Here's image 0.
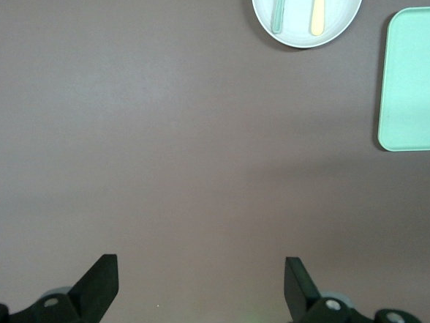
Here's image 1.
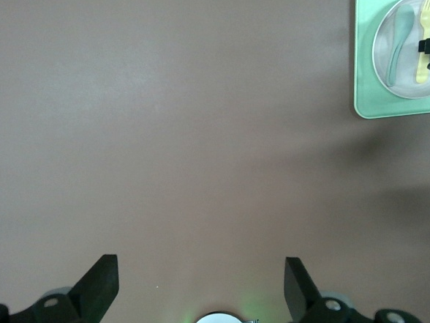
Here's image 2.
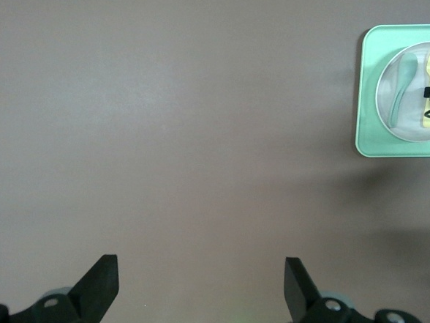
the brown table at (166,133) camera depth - 0.617 m
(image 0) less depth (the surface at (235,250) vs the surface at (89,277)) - the surface at (89,277)
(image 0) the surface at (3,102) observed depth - 0.582 m
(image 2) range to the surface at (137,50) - 0.591 m
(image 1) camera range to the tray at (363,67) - 0.574 m
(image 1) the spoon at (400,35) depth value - 0.546 m
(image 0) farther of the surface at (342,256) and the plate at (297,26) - the surface at (342,256)
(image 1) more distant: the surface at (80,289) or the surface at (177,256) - the surface at (177,256)
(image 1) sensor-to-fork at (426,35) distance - 0.551 m
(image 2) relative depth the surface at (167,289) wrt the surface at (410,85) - 0.102 m
